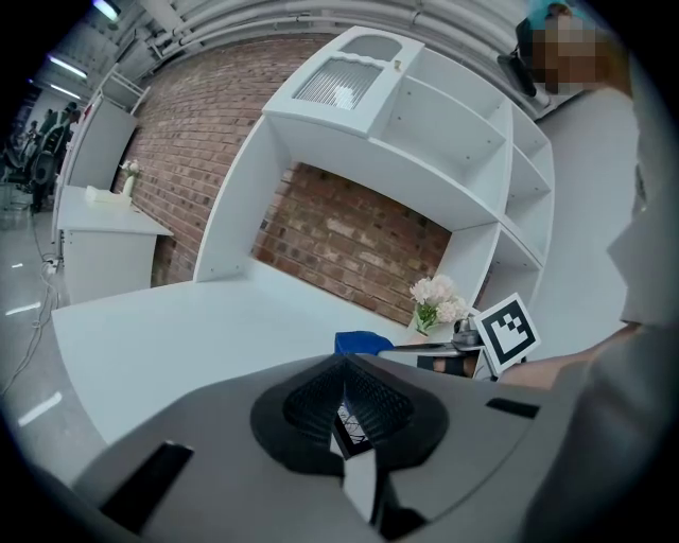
Seen from the camera, the surface at 427,229 lies at a depth of 623 mm.
Of the surface at 351,305 and the surface at 231,355, the one sitting further away is the surface at 351,305.
Measured from the camera, the farther of the surface at 380,216 and the surface at 334,165 is the surface at 380,216.
From where the picture was taken, the surface at 229,211 is about 386 mm away.
